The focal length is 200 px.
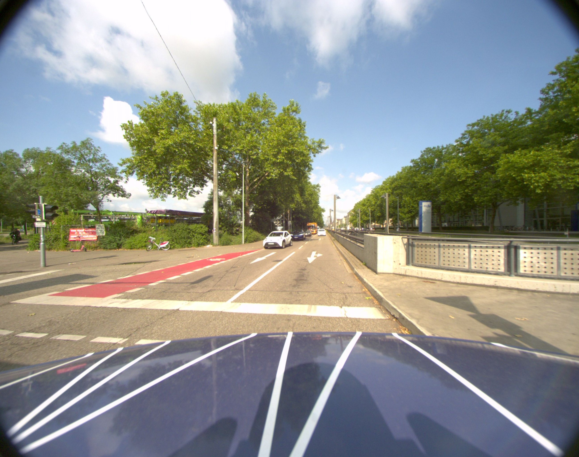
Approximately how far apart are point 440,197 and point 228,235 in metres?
38.2

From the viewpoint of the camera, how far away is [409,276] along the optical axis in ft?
13.3

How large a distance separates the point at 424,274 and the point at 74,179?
19.2 meters

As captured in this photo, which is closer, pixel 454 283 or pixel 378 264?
pixel 454 283

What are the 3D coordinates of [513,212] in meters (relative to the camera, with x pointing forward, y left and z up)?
(46.61, -51.13, 4.07)

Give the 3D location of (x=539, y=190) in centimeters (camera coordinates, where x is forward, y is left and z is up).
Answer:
(1759, -2156, 348)

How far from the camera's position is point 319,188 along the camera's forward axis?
52.8 metres

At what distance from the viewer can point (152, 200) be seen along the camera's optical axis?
17.8 metres

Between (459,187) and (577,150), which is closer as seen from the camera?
(577,150)

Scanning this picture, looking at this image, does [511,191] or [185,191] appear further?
[511,191]

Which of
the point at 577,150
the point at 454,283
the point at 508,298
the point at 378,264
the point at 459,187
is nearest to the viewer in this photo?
the point at 508,298

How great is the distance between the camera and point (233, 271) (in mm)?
8500

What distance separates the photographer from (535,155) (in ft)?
54.4

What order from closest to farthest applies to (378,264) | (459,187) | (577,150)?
(378,264) < (577,150) < (459,187)

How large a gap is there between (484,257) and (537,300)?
12217 mm

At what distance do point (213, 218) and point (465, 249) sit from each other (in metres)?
19.6

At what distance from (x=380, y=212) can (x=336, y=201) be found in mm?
49800

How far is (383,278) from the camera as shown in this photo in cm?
599

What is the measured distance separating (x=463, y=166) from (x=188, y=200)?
3271 centimetres

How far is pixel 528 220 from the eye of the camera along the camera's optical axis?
145 ft

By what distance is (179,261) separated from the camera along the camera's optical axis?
1230 centimetres

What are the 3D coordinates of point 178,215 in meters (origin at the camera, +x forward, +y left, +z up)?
(24.79, 13.63, 1.91)

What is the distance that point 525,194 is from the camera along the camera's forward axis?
19986mm
